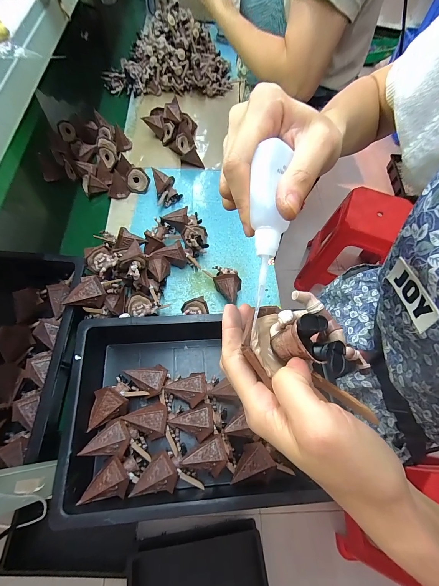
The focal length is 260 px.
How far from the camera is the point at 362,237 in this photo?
1.123m

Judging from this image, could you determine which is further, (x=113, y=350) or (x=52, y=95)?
(x=52, y=95)

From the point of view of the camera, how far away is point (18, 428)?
447 mm

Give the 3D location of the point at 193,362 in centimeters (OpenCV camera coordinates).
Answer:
(-5.4, 15.0, 52.6)

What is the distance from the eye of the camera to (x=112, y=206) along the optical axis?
723 mm

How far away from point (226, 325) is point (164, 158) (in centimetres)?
82.7

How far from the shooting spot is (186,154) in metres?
0.803

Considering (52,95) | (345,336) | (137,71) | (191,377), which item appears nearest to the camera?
(345,336)

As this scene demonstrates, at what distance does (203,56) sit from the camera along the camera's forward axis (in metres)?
1.021

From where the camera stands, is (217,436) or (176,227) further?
(176,227)

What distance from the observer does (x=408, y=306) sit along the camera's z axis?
0.238 metres

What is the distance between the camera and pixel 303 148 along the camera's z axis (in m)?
0.168

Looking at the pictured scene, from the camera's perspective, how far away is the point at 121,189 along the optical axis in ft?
2.537

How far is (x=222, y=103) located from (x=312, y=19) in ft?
1.899

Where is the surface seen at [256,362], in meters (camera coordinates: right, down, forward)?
(0.023, 0.046, 0.162)

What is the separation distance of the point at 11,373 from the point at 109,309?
218 millimetres

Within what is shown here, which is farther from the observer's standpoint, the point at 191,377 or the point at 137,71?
the point at 137,71

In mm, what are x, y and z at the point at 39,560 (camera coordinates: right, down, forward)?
(-587, 871, 738)

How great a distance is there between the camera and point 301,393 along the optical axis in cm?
12.8

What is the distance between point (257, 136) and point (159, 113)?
2.741ft

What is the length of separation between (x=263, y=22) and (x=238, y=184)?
631mm

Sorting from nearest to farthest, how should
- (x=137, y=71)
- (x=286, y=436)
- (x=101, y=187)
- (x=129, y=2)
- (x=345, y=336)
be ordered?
(x=286, y=436), (x=345, y=336), (x=101, y=187), (x=137, y=71), (x=129, y=2)

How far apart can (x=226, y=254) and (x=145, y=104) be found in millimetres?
632
